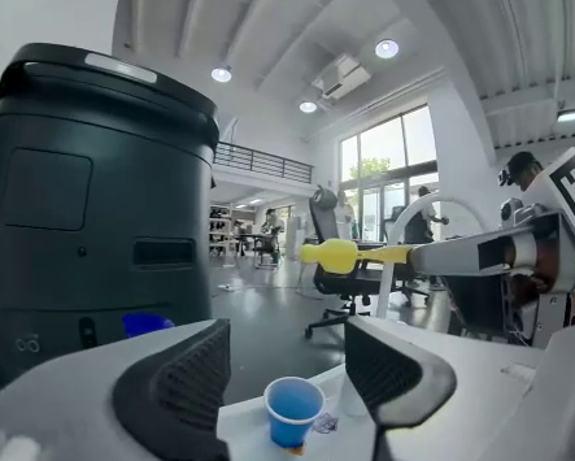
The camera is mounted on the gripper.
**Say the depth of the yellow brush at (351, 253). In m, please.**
It's 0.179 meters away.

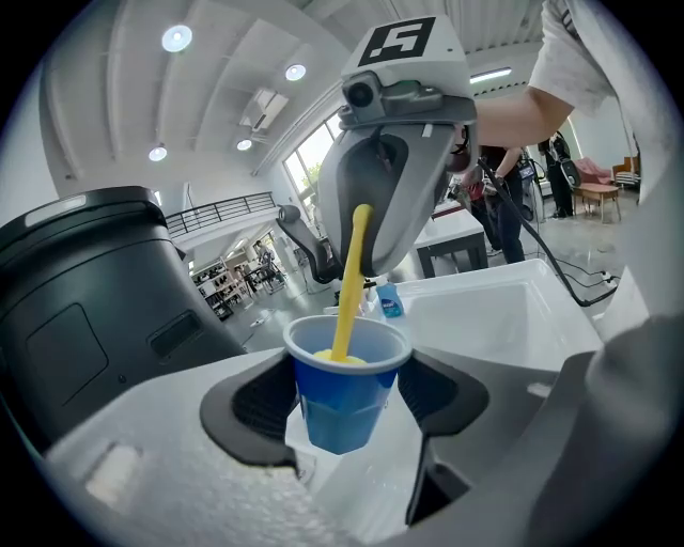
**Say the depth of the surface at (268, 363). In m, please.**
It's 0.074 meters away.

